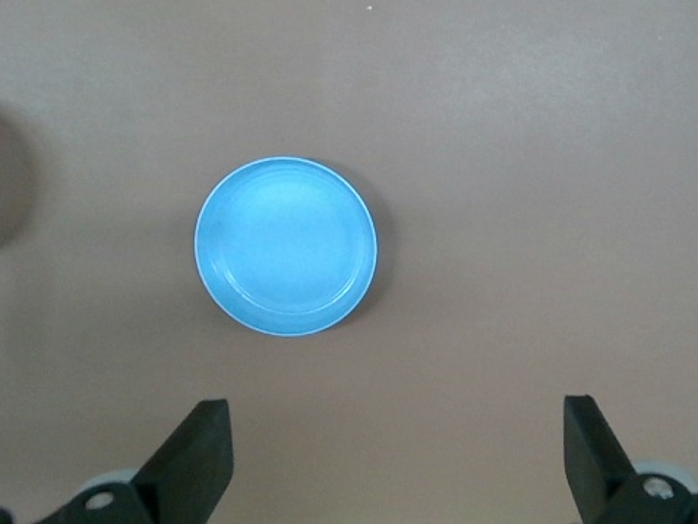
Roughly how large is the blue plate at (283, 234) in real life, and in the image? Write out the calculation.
Real span ≈ 19.7 cm
Edges: (204, 205), (367, 287)
Span in the image = sqrt((367 - 204)^2 + (287 - 205)^2) = 182 px
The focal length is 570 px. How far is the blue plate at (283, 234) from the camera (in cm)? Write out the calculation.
Depth = focal length * real span / span in the image = 570 * 19.7 / 182 = 61.7 cm
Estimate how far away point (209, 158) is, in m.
0.620
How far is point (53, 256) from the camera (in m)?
0.635
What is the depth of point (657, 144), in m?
0.618
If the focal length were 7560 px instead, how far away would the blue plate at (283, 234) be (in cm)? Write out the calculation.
Depth = focal length * real span / span in the image = 7560 * 19.7 / 182 = 818.3 cm
